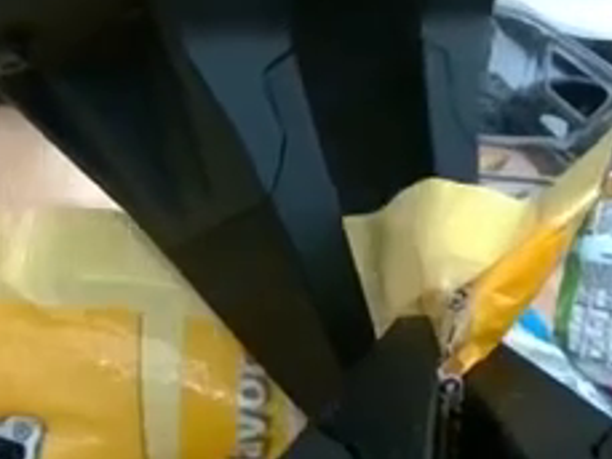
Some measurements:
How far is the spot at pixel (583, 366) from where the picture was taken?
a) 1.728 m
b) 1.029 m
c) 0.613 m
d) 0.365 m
d)
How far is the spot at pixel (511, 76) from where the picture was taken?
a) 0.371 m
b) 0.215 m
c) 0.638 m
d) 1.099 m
c)
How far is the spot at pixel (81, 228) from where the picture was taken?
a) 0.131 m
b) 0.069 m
a)
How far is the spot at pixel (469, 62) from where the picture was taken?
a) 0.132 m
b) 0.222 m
a)
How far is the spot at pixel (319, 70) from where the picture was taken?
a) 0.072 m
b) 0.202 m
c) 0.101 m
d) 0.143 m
d)
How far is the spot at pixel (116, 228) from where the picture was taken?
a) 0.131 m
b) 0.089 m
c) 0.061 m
a)
